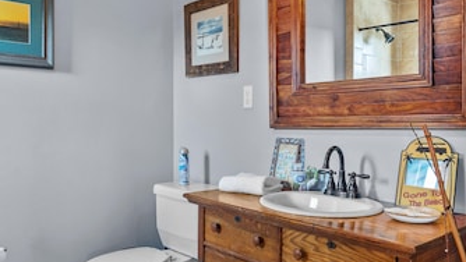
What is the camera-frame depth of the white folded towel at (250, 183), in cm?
184.2
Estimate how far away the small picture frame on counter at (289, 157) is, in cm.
206.8
